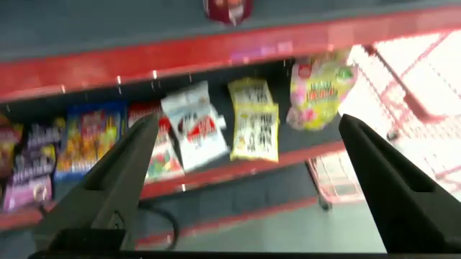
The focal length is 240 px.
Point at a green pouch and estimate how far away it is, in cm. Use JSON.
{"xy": [321, 79], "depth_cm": 60.6}
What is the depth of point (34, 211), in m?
0.593
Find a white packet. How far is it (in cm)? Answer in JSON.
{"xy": [189, 120], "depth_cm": 67.0}
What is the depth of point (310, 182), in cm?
103.6
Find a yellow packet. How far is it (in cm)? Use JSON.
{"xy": [251, 118], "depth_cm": 70.8}
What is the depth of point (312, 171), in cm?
104.8
